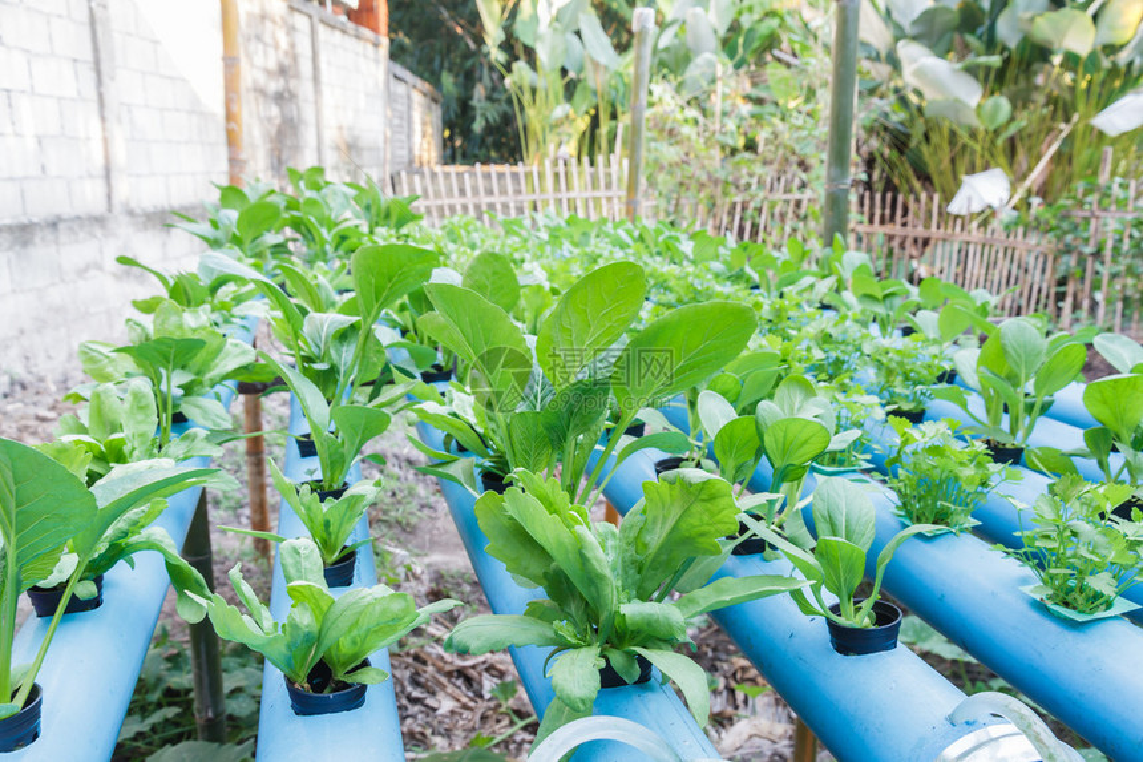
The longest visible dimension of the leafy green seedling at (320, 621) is 6.7 inches.
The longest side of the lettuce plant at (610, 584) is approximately 9.7 inches.
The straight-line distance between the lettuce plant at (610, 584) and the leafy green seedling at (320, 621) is 7.9 inches.
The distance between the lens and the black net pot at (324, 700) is 30.9 inches.
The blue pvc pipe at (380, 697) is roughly 3.3 inches across.
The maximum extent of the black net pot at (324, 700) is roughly 2.0 inches.
